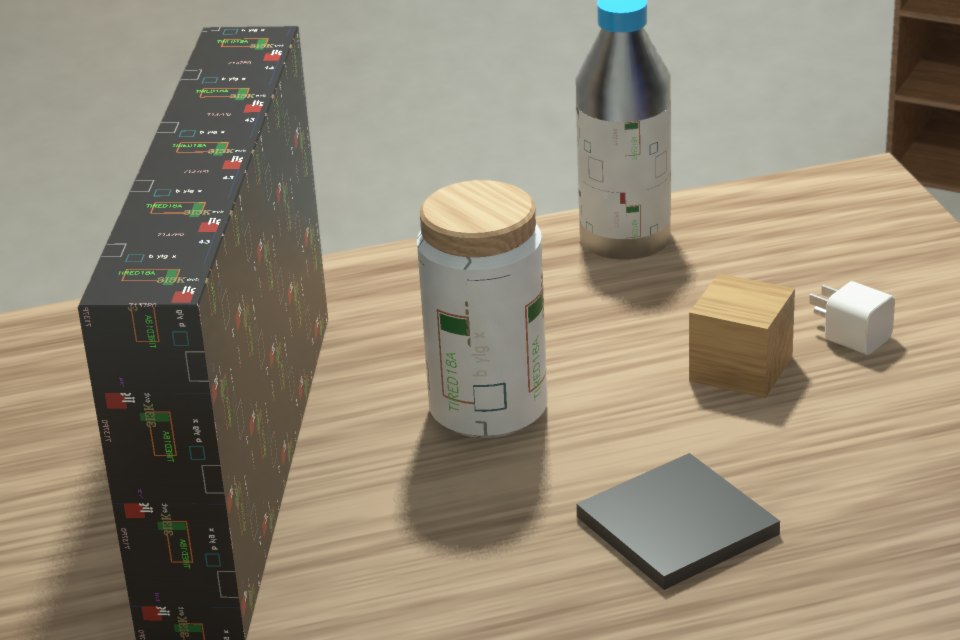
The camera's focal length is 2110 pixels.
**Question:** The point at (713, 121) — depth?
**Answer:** 135.1 inches

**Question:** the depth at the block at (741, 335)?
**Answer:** 46.7 inches

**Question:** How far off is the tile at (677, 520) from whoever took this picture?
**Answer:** 43.1 inches

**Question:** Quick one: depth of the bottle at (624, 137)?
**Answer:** 51.0 inches

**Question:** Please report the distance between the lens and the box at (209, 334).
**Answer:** 37.8 inches

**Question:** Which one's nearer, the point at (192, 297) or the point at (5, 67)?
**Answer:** the point at (192, 297)

